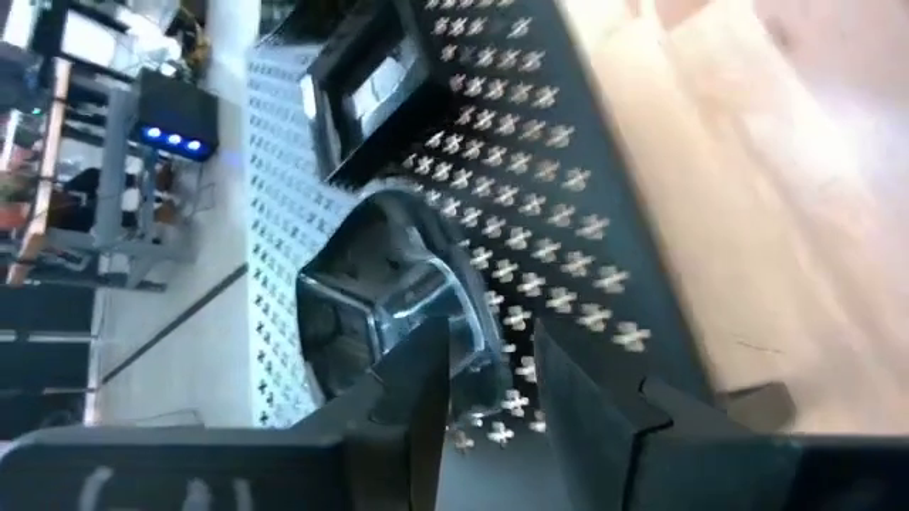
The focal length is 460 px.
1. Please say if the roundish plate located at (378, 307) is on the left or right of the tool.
I'd say left.
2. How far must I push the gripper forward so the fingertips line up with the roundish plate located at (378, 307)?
30 millimeters ahead.
